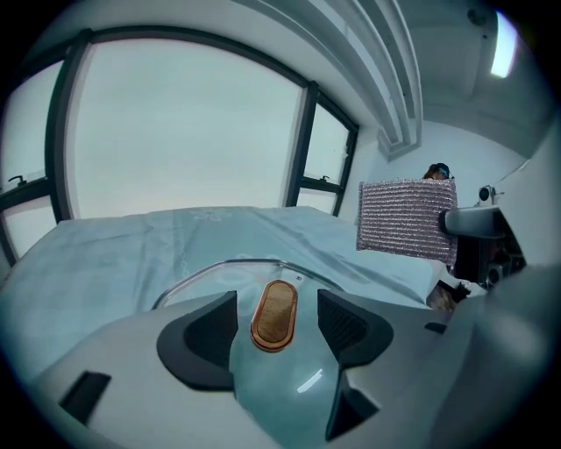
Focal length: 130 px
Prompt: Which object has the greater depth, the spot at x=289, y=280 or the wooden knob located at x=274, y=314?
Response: the spot at x=289, y=280

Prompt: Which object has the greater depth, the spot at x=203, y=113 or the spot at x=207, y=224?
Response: the spot at x=203, y=113

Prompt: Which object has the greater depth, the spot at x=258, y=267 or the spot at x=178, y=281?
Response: the spot at x=258, y=267

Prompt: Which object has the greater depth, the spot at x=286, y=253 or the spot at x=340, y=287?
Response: the spot at x=286, y=253

